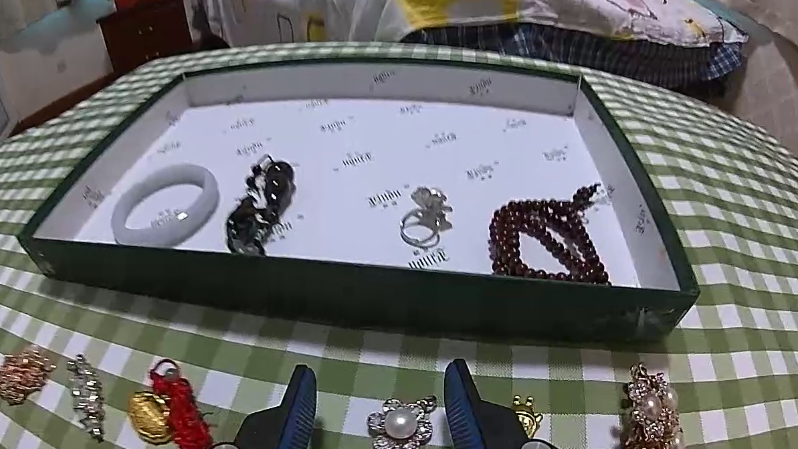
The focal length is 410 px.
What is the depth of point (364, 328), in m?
0.16
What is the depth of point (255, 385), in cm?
14.6
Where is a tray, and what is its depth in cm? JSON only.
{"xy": [366, 132], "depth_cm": 26.1}
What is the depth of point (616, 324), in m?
0.14
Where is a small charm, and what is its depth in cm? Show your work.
Pixel: (399, 427)
Edges: (371, 432), (432, 427)
Span in pixels = sqrt((432 - 371)^2 + (432 - 427)^2) = 61 px
True span: about 2.1 cm
Depth = focal length * true span / span in pixels = 410 * 2.1 / 61 = 14.1 cm
